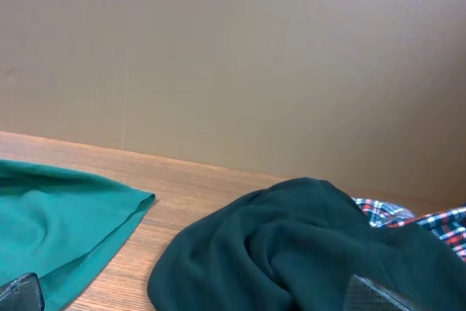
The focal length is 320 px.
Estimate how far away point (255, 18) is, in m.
0.506
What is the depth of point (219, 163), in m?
0.630
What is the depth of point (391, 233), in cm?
27.7
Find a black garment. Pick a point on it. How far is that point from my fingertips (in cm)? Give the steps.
Where the fingertips would meet: at (200, 290), depth ~ 9.5 cm
Black garment: at (253, 271), depth ~ 26.7 cm
Ahead = object depth - fingertip depth = 26.7 - 9.5 = 17.2 cm
Right of the fingertips ~ 4.5 cm
Down from the fingertips ~ 4.7 cm
Total distance = sqrt(ahead**2 + right**2 + down**2) = sqrt(17.2**2 + 4.5**2 + 4.7**2) = 18.4 cm
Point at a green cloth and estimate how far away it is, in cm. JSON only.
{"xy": [0, 218], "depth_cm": 37.2}
